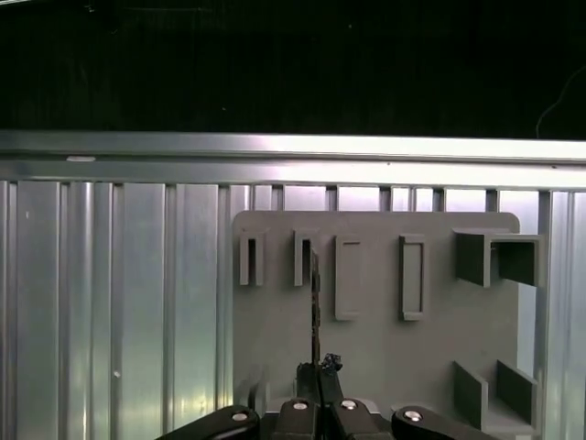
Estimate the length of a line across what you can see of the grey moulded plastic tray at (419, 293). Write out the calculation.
True size ≈ 20.6 cm
Edges: (234, 322), (517, 323)
Size in the image = √((517 - 234)² + (323 - 322)²) = 283 px
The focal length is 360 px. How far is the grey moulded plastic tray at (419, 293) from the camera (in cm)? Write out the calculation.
Depth = focal length · true size / size in the image = 360 · 20.6 / 283 = 26.2 cm
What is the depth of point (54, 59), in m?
0.754
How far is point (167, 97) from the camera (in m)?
0.754
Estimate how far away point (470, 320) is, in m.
0.262
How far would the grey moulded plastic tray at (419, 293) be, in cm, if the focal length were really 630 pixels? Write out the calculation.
Depth = focal length · true size / size in the image = 630 · 20.6 / 283 = 45.9 cm
